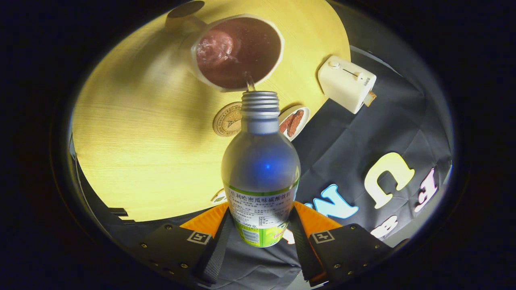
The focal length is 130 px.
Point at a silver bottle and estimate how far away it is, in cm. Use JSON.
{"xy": [260, 160], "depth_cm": 7.8}
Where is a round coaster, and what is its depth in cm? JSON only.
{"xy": [226, 121], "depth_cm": 25.5}
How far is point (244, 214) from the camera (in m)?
0.095
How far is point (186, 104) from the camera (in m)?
0.172
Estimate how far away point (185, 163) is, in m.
0.261
